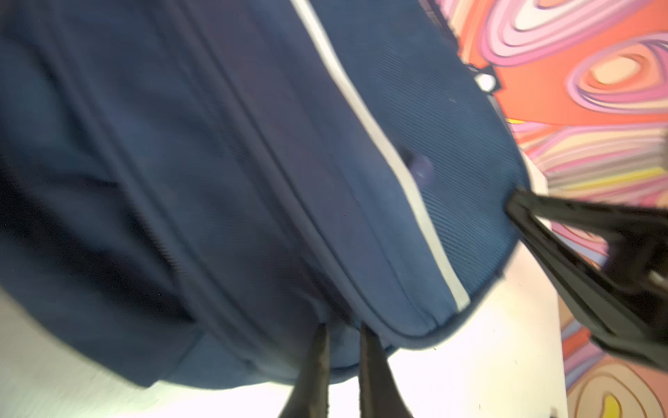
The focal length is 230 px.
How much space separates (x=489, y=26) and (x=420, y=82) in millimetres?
458

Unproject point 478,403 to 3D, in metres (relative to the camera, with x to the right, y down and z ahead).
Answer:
(0.196, 0.249, 0.316)

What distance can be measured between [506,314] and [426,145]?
0.422 m

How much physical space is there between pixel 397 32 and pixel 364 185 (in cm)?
8.8

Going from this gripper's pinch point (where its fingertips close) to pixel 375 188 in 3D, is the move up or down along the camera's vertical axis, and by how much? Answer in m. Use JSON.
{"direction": "up", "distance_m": 0.057}

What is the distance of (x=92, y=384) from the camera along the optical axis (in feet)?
0.441

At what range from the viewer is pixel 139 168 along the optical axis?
69 mm

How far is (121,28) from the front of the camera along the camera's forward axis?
0.072 m

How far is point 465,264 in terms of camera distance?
0.124 metres

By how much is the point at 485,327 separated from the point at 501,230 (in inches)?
11.63

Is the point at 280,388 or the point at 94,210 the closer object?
the point at 94,210

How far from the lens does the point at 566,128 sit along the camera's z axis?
1.808 ft

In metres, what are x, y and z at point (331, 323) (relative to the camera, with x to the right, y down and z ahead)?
(-0.001, 0.039, 0.084)

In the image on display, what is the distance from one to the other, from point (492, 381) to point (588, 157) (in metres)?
0.608

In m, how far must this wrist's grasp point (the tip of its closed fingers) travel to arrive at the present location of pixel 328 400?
0.023

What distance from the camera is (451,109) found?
139mm

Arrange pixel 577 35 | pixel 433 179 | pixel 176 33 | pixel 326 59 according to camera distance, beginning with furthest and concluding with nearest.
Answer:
pixel 577 35 → pixel 433 179 → pixel 326 59 → pixel 176 33

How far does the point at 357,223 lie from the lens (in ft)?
0.268

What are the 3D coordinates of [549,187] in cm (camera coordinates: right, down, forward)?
(63.1, -5.3, 68.1)

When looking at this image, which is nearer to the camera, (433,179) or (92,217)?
(92,217)

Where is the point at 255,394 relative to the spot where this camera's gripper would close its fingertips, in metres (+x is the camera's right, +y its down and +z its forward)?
(-0.060, 0.083, 0.082)

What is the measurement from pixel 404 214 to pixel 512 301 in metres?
0.463

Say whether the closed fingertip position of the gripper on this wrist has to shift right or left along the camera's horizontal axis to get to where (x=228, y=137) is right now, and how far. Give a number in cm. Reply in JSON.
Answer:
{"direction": "left", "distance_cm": 3.4}

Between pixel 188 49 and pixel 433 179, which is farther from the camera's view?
pixel 433 179

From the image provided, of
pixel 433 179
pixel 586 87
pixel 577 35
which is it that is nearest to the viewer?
pixel 433 179

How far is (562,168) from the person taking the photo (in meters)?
0.646

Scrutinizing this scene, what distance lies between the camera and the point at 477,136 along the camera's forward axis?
0.145m
